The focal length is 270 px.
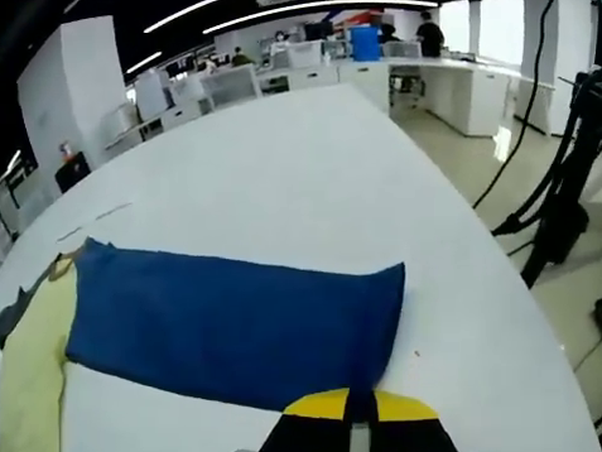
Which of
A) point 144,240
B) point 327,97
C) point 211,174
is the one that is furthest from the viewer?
point 327,97

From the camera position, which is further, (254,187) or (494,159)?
(494,159)

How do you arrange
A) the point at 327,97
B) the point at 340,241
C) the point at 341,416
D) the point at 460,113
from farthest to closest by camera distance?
the point at 460,113 → the point at 327,97 → the point at 340,241 → the point at 341,416

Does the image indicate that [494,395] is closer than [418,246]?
Yes

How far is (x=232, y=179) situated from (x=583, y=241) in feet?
6.113

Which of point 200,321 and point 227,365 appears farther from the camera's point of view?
point 200,321

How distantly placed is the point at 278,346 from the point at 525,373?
131mm

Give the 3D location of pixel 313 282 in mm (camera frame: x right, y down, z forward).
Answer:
(7, 34, 160)

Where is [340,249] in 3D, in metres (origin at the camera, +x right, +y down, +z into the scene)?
(0.027, 0.016, 0.184)

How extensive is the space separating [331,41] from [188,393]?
6151 millimetres

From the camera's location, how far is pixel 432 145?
2112 mm

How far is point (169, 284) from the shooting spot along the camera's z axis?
187 millimetres

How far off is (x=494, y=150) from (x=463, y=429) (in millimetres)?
2586

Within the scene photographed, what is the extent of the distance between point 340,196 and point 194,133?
59.6 cm

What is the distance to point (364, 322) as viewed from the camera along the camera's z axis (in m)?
0.129

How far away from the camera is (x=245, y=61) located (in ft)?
17.196

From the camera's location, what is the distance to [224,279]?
7.00 inches

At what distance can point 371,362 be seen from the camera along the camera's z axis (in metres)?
0.111

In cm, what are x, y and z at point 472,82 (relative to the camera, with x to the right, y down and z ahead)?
(143.4, -138.5, 181.2)

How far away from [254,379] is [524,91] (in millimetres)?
3991

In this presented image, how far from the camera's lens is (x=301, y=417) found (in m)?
0.074

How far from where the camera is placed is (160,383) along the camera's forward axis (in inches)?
4.97

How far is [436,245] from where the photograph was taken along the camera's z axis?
0.166 meters
